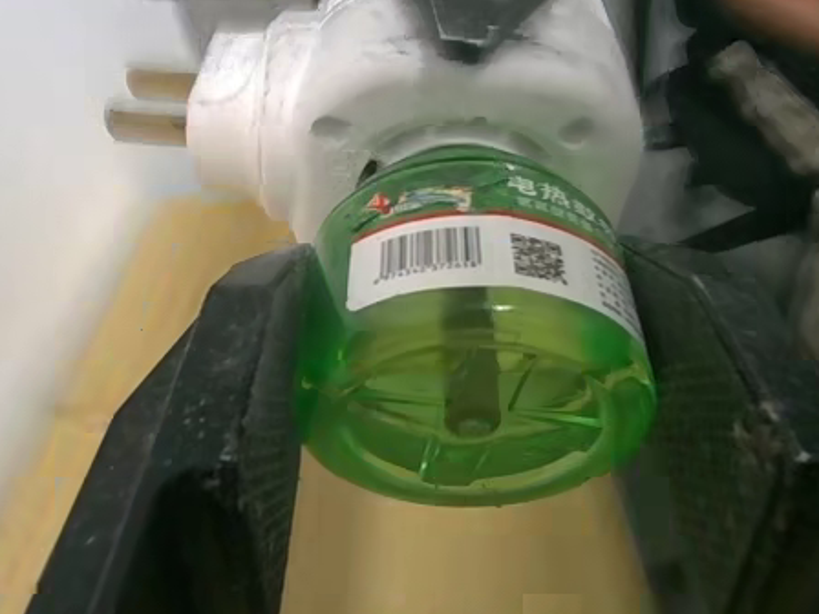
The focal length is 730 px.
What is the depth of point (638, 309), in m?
0.085
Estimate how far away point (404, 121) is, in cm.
10.6
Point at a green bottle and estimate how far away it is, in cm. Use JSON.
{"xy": [476, 373], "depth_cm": 7.8}
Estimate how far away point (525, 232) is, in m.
0.087
